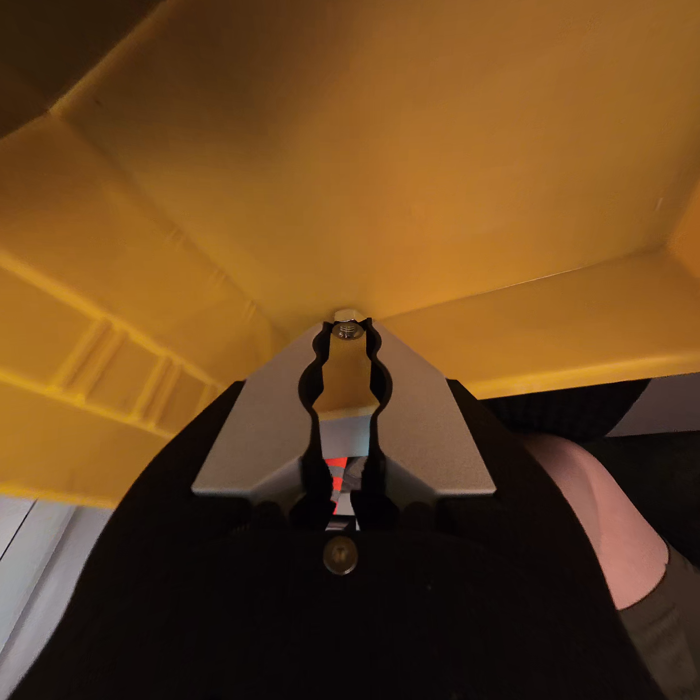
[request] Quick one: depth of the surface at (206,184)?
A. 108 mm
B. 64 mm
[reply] A. 108 mm
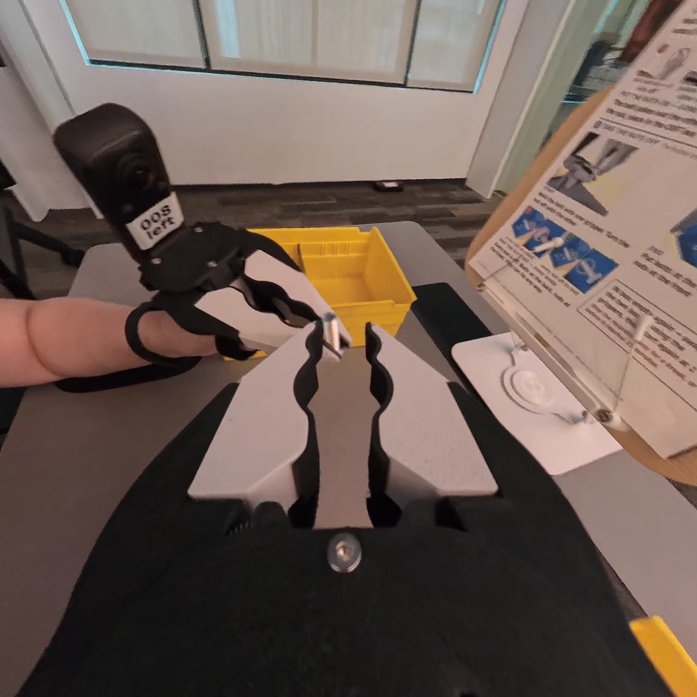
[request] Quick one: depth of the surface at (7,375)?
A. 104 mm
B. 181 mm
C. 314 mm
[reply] C. 314 mm
